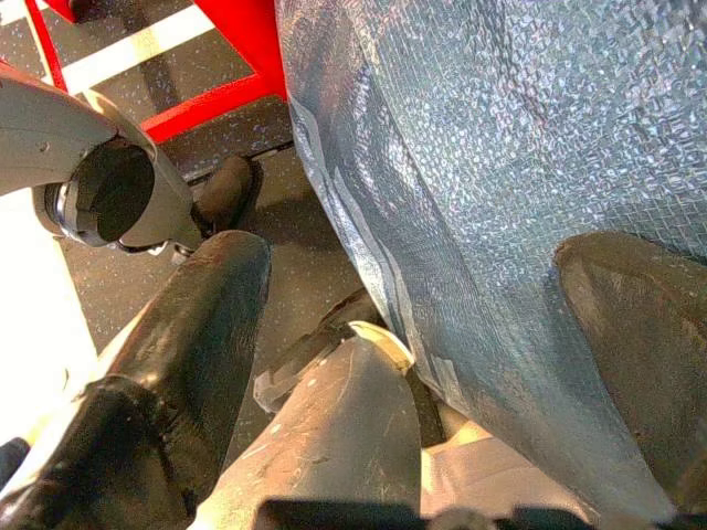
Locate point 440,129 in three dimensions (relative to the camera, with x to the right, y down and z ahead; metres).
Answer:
(0.030, -0.044, 0.152)

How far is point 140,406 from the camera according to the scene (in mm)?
56

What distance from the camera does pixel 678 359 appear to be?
68 mm

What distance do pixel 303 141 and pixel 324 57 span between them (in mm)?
104

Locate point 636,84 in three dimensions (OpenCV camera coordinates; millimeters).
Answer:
(56, -34, 87)

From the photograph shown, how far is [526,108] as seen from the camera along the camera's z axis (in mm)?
114

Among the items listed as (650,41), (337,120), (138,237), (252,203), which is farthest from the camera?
(252,203)

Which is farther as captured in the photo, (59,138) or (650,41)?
(59,138)

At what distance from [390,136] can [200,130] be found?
0.645 meters

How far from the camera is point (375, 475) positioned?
0.178 metres

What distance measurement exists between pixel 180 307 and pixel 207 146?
0.739m

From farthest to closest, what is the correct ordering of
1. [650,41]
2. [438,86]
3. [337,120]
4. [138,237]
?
[138,237] → [337,120] → [438,86] → [650,41]

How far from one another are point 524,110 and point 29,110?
287 mm

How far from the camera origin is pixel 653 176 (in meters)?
0.090

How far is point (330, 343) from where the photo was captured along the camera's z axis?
0.335 metres

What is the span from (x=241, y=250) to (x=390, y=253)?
186mm

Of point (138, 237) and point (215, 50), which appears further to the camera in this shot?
point (215, 50)

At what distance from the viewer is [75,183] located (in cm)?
31.8

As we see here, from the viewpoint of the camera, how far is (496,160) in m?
0.131

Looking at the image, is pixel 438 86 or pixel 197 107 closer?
pixel 438 86

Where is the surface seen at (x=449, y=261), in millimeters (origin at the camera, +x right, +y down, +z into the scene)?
(41, 1, 189)

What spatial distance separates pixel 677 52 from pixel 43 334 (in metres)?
1.049

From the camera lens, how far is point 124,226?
0.373m
